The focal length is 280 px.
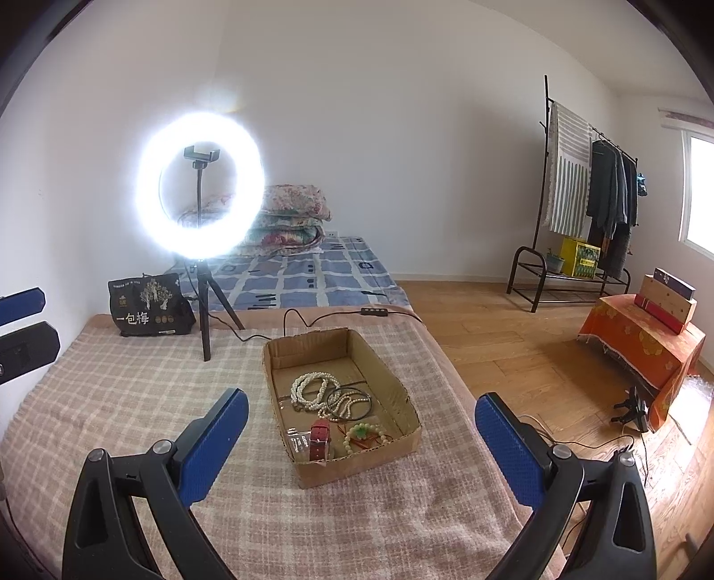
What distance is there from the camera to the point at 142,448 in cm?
27.3

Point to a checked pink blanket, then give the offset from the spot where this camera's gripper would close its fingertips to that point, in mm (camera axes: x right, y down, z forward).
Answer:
(134, 402), offset (-403, 129, 216)

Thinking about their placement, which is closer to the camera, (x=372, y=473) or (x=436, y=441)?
(x=372, y=473)

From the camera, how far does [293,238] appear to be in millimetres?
1222

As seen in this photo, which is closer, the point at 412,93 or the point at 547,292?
the point at 412,93

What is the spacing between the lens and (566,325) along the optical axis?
141.5 centimetres

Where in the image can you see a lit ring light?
(199,184)

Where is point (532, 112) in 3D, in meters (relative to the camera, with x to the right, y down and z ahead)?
(1.371, -1.573, 1.422)

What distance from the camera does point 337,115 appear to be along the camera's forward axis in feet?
4.522

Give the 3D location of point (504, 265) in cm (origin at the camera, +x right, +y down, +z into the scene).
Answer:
(118.1, -36.5, 199.9)

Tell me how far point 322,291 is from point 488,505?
0.759m

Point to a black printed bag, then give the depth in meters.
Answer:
(150, 308), 0.519 meters

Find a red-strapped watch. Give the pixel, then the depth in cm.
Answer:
(318, 439), 28.5 cm

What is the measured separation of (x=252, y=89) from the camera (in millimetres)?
1200

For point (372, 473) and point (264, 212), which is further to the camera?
point (264, 212)

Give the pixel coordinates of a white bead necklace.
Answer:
[310, 390]

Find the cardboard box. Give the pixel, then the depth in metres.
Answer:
(404,439), 0.292 metres

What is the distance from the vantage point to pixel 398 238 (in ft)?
5.924

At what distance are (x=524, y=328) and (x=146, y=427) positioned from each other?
167.1 centimetres

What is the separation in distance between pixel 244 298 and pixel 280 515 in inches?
26.63

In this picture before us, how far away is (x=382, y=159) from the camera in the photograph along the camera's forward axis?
1551 millimetres

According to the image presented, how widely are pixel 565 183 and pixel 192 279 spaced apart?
2229mm

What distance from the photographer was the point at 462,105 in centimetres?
140.1
